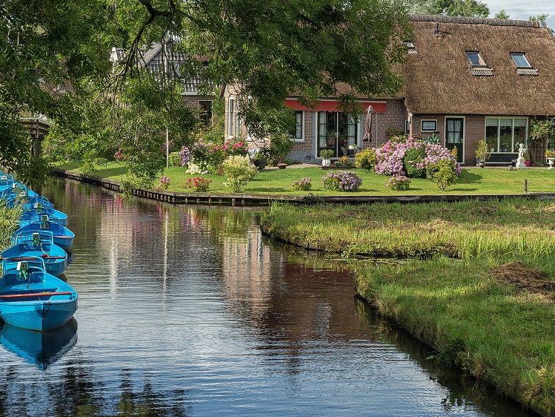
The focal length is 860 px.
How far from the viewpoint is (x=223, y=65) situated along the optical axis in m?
16.1

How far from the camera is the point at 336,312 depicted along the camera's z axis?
15.5m

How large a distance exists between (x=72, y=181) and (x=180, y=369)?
42685mm

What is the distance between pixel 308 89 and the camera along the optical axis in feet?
62.7

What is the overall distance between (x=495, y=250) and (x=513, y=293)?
5.27 m

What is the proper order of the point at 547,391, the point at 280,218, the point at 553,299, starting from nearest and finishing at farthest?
the point at 547,391
the point at 553,299
the point at 280,218

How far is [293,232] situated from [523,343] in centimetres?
1322

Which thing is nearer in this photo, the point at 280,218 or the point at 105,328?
the point at 105,328

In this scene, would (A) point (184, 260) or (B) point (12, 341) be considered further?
(A) point (184, 260)

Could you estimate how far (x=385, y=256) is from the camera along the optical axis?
2077 centimetres

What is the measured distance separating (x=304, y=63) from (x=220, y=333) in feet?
19.5

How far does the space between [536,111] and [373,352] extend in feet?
120

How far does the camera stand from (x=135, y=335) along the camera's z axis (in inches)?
541

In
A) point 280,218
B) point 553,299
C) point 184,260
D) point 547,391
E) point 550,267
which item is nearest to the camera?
point 547,391

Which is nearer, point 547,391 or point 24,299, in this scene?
point 547,391

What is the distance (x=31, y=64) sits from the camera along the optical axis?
38.0 ft

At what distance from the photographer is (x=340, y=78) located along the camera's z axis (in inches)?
869

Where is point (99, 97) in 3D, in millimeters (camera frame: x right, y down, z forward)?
(-3722, -2321, 18331)

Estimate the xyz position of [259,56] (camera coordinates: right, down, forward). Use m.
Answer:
(-0.31, -2.66, 15.24)

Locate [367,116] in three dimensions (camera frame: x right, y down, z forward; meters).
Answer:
(4.61, -4.71, 44.37)

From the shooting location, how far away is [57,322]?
14.1 m

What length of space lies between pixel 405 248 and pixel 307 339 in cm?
754

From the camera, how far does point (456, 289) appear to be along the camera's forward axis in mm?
14531
